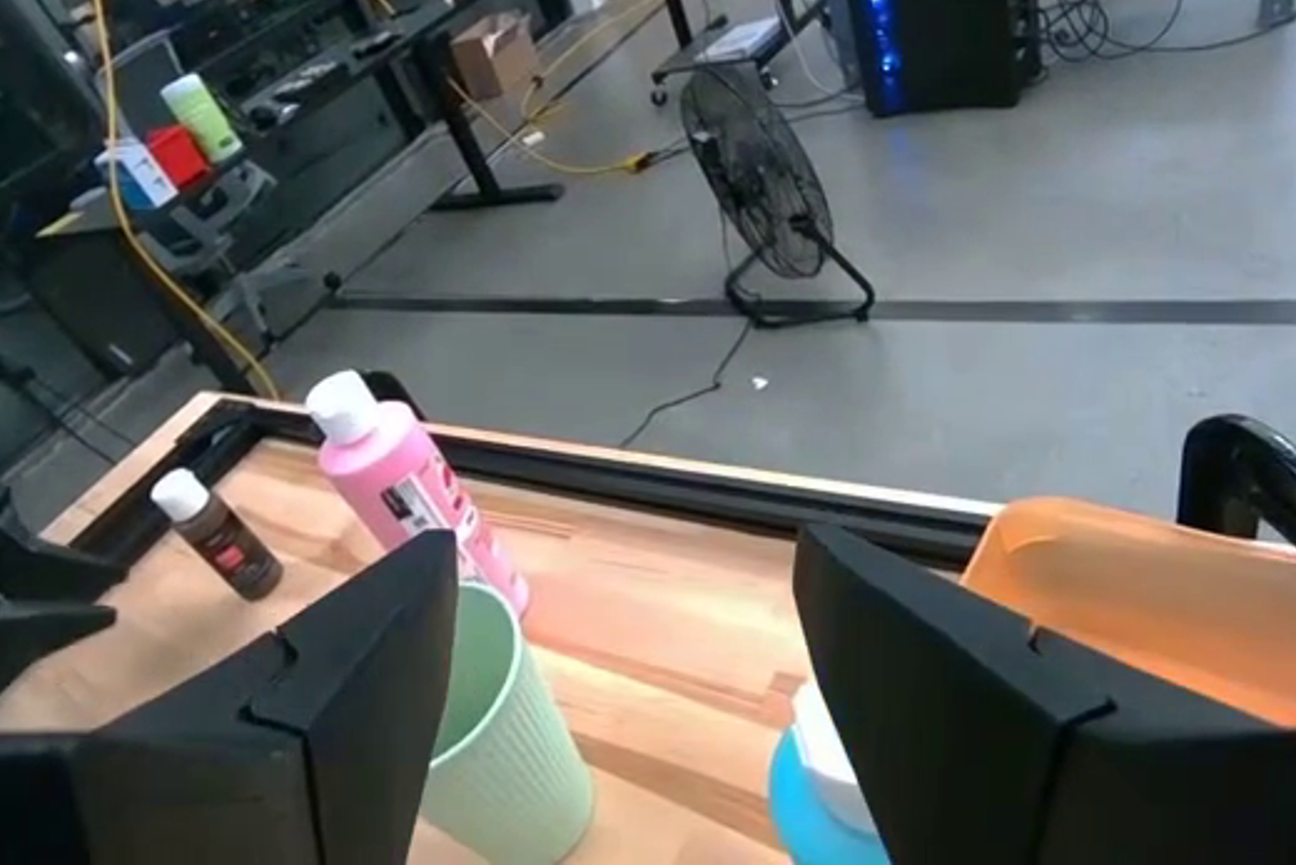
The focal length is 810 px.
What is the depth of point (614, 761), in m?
0.356
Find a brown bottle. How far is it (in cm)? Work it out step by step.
Location: (208, 524)
Endpoints: (162, 478), (273, 589)
Apparent span = √((273 − 162)² + (589 − 478)²) = 157 px
Physical span ≈ 10.4 cm
Distance = focal length × physical span / apparent span = 810 × 10.4 / 157 = 53.7 cm
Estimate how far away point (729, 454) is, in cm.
174.1
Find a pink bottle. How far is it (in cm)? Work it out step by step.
Location: (380, 457)
Endpoints: (372, 531), (453, 473)
Apparent span = √((453 − 372)² + (531 − 473)²) = 100 px
Physical span ≈ 4.7 cm
Distance = focal length × physical span / apparent span = 810 × 4.7 / 100 = 38.1 cm
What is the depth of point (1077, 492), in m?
1.346
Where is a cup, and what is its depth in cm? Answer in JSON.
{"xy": [507, 798], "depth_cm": 29.0}
